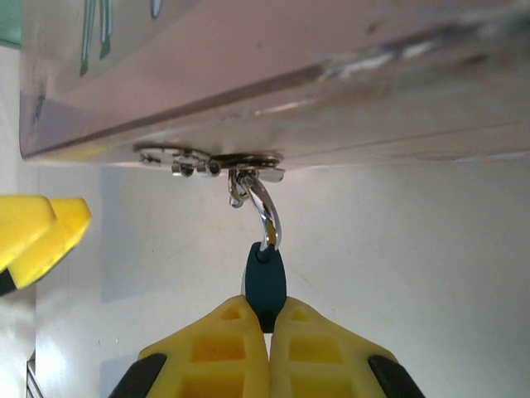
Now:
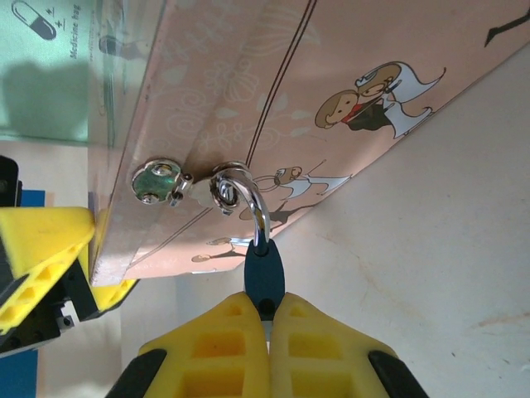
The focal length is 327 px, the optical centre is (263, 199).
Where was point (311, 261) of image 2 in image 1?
hidden
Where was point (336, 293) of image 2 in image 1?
hidden
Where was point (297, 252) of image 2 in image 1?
hidden
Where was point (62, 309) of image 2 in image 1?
out of view
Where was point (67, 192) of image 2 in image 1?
out of view
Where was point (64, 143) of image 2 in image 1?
out of view
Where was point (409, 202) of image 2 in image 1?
[404, 286]
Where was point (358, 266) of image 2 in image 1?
[332, 317]
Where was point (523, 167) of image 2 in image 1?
out of view
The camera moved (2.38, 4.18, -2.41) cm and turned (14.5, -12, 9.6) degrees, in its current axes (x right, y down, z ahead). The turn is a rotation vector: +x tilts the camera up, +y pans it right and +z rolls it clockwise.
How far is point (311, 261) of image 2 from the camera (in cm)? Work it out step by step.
In image 1: hidden, so can't triangulate
Depth: about 15.0 cm
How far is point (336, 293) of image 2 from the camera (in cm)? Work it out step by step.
In image 1: hidden, so can't triangulate
Depth: about 13.6 cm
